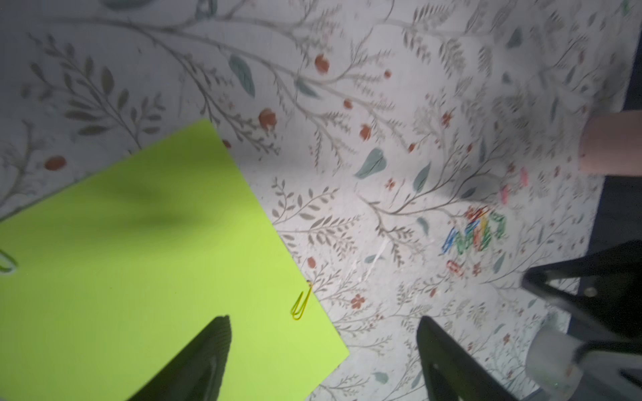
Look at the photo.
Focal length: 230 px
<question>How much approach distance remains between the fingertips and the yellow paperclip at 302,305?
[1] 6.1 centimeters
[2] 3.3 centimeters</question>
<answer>[1] 6.1 centimeters</answer>
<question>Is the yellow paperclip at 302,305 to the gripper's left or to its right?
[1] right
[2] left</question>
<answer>[2] left</answer>
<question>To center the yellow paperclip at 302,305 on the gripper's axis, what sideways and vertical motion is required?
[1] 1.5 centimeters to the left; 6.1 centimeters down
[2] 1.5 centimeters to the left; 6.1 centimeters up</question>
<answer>[1] 1.5 centimeters to the left; 6.1 centimeters down</answer>
